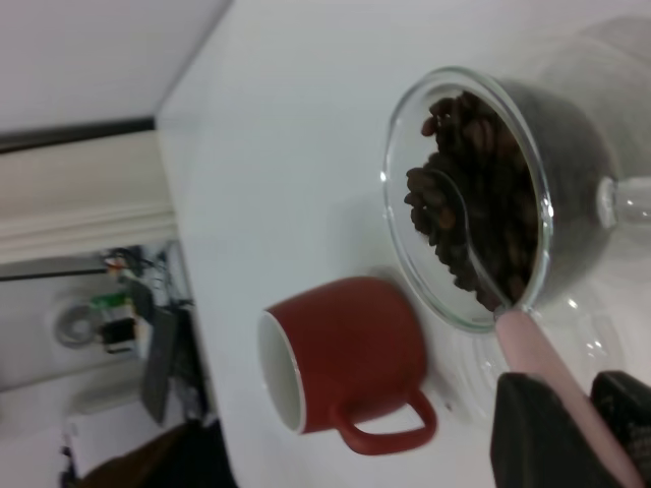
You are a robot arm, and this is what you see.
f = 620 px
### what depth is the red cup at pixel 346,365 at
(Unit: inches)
Roughly 14.0 inches.

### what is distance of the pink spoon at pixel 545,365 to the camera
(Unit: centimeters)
It's roughly 12.8 centimeters from the lens.

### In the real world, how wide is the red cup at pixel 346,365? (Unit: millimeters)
Something like 110 millimeters.

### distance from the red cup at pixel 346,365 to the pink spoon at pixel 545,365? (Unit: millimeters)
About 235 millimeters apart.

